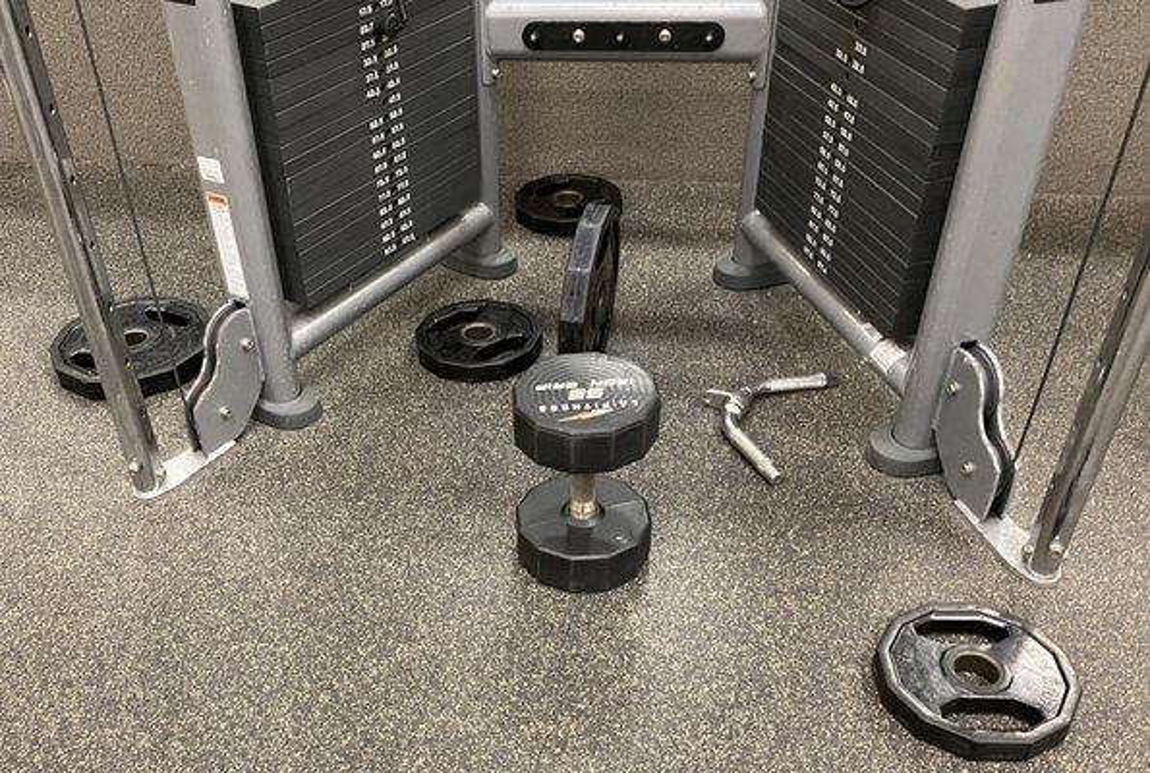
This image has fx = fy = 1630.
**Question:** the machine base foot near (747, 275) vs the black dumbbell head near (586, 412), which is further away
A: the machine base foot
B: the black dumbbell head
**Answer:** A

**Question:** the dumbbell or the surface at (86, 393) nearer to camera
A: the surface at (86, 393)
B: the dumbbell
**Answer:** B

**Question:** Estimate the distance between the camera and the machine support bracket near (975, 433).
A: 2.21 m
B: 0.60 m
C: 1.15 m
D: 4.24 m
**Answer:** A

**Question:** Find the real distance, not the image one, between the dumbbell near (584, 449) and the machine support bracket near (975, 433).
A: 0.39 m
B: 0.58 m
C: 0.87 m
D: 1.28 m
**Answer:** B

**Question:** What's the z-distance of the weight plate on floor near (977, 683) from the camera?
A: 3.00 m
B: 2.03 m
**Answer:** B

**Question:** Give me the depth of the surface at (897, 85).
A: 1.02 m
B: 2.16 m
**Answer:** B

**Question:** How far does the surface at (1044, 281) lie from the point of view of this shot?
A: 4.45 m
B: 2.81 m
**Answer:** B

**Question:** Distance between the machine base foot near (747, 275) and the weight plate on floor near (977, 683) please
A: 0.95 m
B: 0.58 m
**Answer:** A

